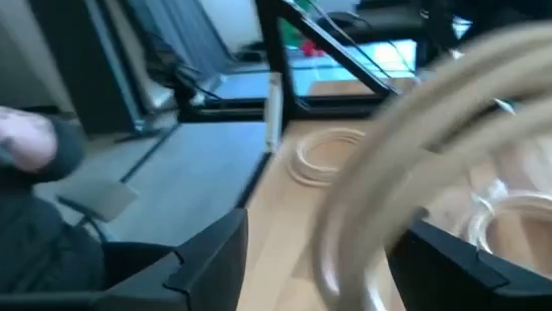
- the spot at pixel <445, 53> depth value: 85 centimeters
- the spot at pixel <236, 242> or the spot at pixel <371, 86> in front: the spot at pixel <236, 242>
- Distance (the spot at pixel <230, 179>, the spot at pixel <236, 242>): 188 centimeters
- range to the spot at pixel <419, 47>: 90 centimeters
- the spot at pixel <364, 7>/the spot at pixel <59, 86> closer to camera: the spot at pixel <364, 7>
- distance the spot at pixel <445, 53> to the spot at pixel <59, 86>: 317 centimeters
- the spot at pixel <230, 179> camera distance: 194 centimeters
